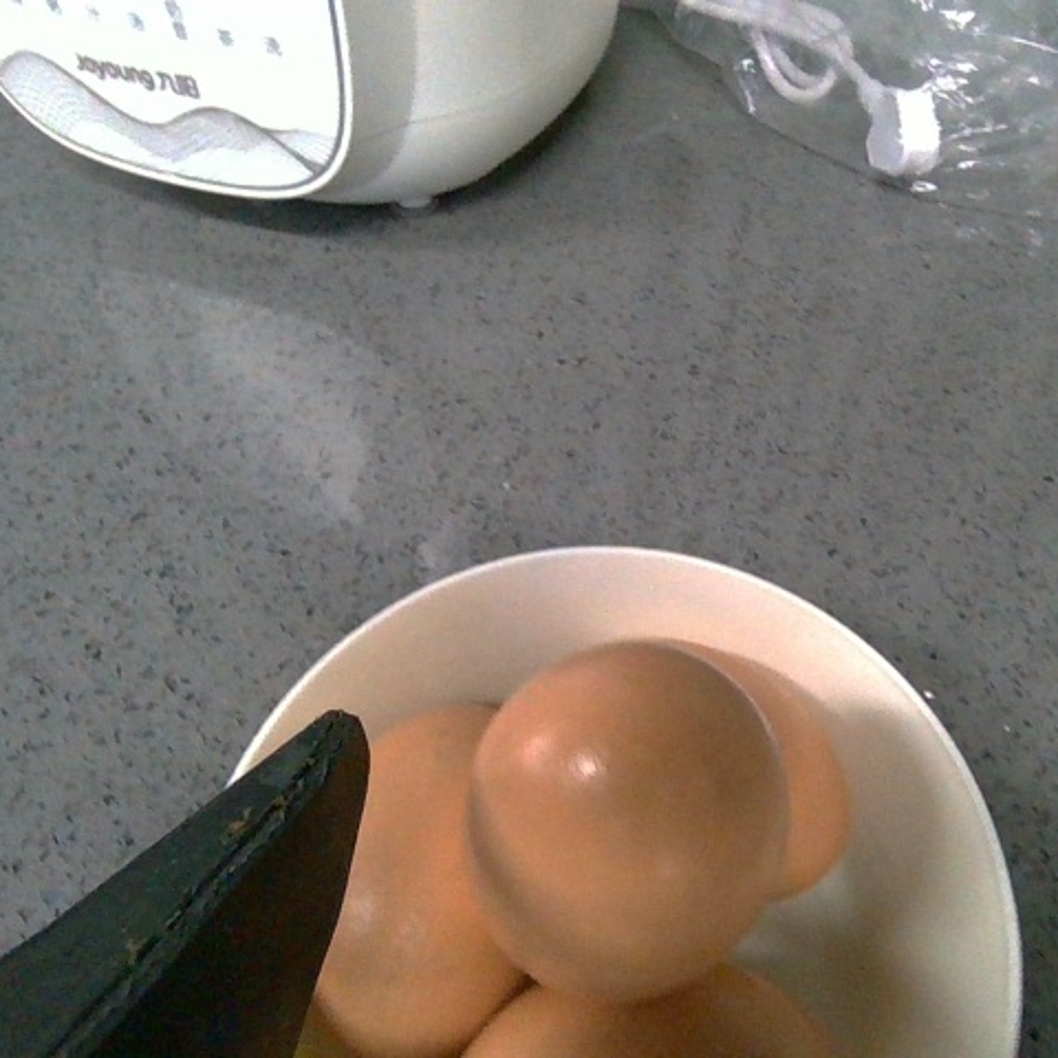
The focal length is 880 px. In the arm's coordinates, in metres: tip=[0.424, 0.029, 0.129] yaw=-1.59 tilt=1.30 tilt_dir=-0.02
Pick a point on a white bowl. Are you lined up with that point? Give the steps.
White bowl: at (902, 948)
Going straight down, the gripper lands at: (701, 737)
Error right in the image: about 0.036 m
Error up in the image: about -0.004 m
Image right, in the arm's axes = (cos(yaw), sin(yaw)) = (cos(-1.59), sin(-1.59)) = (-0.019, -1.000)
Image up, in the arm's axes = (-sin(yaw), cos(yaw)) = (1.000, -0.019)
Move = error right * image right + error up * image up = 0.036 * (-0.019, -1.000) + (-0.004) * (1.000, -0.019) = (-0.005, -0.036) m
Goal = tip + move = (0.424, 0.029) + (-0.005, -0.036) = (0.419, -0.007) m
Distance to move = sqrt((-0.005)^2 + (-0.036)^2) = 0.036 m
Lined up (within 0.02 m)? 0.036 >= 0.02, so no
